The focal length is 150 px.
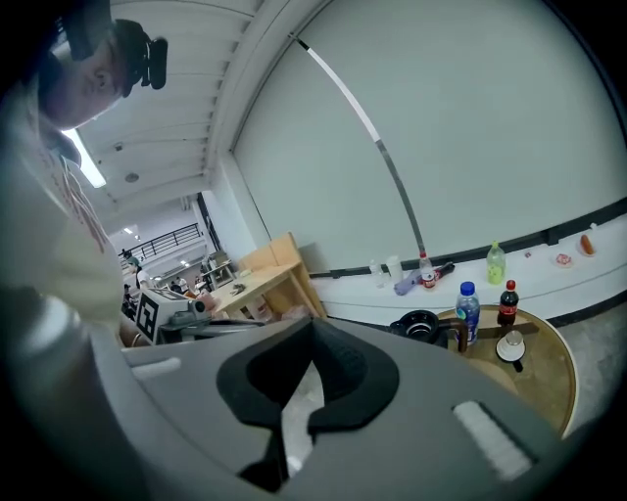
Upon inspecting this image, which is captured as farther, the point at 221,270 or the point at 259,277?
the point at 221,270

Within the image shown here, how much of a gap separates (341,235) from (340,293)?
472mm

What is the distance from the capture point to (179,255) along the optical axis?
5.11m

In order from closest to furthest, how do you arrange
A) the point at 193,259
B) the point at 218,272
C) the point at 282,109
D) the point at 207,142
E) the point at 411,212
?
the point at 411,212, the point at 282,109, the point at 207,142, the point at 218,272, the point at 193,259

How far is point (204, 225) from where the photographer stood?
5.62 meters

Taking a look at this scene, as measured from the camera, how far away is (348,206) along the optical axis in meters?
1.04

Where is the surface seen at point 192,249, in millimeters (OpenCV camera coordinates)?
(-5427, 184, 5505)

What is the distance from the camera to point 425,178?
0.64 meters

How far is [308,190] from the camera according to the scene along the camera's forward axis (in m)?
1.23

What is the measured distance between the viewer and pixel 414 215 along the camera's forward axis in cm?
75.6

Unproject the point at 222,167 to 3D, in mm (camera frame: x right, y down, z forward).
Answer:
(-1295, -1091, 1761)

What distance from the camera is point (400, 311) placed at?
81.2cm

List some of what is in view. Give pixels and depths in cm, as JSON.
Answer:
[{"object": "teapot", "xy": [419, 326], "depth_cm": 27.9}]

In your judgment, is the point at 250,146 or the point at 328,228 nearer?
the point at 328,228

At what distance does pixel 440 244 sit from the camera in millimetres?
706

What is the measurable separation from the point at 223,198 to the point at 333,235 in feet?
6.42

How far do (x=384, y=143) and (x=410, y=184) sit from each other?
278 mm

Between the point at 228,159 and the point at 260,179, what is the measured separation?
2.628 ft
